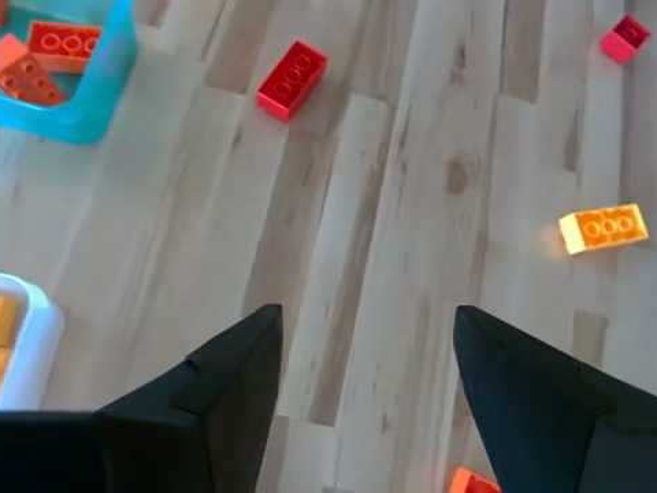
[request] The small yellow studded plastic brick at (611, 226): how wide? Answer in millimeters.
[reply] 33
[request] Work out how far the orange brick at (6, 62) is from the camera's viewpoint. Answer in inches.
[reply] 11.7
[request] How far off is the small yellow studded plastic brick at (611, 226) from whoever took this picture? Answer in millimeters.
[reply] 375
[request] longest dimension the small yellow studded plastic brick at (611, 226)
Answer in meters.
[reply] 0.070
